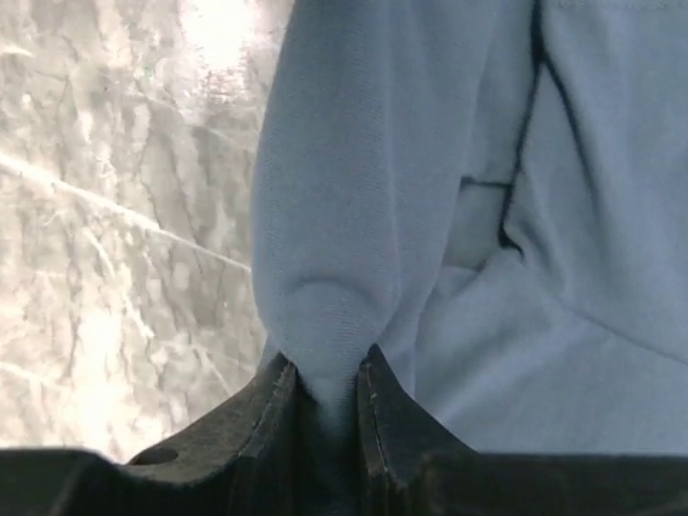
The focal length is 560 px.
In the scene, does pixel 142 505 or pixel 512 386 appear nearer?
pixel 142 505

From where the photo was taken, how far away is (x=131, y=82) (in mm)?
199

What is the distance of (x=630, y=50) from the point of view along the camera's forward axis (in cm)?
17.7

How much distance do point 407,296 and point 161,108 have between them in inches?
4.36

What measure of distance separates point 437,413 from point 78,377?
0.137 m

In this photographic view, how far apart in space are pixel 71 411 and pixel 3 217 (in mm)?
78

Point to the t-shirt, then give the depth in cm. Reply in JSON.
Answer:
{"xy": [653, 206], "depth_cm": 17.4}

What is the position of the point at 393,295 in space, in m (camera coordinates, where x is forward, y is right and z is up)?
(0.136, 0.012, -0.009)

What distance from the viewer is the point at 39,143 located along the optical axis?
8.05 inches

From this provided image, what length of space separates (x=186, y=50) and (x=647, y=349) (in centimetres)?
18.5

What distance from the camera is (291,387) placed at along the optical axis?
0.362 feet

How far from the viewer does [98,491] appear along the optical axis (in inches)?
1.39

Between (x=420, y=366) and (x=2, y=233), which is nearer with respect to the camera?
(x=420, y=366)

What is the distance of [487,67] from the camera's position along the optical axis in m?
0.180

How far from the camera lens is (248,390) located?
0.107m

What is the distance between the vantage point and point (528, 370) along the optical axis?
0.596 ft

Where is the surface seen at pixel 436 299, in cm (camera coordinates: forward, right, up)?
(18.1, 3.0, -1.4)
